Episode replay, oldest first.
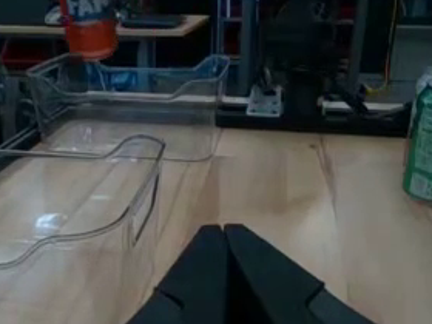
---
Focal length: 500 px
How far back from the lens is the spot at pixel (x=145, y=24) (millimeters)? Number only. 2783
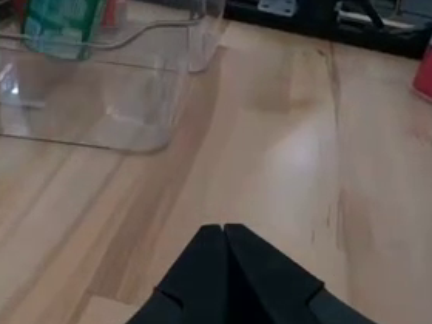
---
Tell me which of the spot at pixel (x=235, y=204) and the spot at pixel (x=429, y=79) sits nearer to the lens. spot at pixel (x=235, y=204)
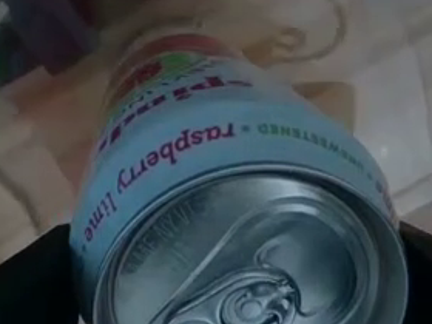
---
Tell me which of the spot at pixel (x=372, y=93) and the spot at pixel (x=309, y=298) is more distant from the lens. spot at pixel (x=372, y=93)
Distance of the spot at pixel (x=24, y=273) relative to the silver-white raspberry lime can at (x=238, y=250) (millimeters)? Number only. 35
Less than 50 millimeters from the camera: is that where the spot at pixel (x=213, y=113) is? No
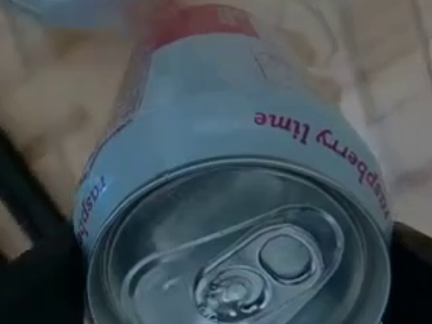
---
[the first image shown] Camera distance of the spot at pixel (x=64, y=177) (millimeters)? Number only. 579
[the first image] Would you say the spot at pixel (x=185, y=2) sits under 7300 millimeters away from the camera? Yes
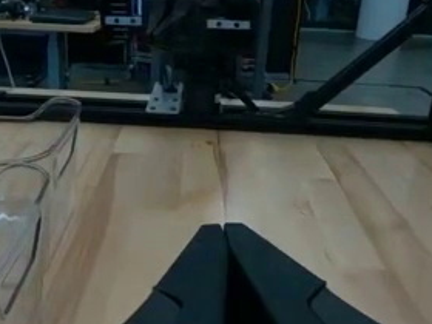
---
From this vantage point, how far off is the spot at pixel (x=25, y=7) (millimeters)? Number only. 2621
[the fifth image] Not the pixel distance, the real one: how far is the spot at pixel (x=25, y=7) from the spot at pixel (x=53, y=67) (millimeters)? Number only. 355
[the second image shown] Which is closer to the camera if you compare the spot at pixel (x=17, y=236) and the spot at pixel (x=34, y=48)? spot at pixel (x=17, y=236)
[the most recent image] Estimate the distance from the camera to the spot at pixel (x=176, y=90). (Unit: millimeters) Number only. 809
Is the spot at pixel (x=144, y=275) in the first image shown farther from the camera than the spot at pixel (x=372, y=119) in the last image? No
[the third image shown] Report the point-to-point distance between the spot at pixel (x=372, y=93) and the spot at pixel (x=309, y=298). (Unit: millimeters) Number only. 143
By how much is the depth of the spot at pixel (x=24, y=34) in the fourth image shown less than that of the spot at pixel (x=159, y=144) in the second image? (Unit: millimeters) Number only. 79
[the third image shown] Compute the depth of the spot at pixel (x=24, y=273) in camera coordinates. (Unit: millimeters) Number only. 78
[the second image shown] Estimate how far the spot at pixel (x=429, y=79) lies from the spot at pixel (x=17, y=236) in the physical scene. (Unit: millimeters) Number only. 471
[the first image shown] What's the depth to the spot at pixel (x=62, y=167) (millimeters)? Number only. 609
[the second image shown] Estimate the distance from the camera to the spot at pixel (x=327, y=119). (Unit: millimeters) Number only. 494
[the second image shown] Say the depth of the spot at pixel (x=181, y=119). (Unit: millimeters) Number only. 439
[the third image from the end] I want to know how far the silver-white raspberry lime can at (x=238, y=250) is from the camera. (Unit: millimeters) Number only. 80
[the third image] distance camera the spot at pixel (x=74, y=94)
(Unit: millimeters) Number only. 199
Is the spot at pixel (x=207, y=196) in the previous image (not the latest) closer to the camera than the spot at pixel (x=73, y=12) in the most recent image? Yes
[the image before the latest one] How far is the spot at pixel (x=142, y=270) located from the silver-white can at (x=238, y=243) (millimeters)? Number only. 17
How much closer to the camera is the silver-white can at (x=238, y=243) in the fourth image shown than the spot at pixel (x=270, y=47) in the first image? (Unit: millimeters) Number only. 644
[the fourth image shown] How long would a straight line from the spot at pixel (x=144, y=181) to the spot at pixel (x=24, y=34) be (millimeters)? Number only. 272
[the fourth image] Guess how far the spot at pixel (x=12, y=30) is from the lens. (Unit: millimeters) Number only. 312
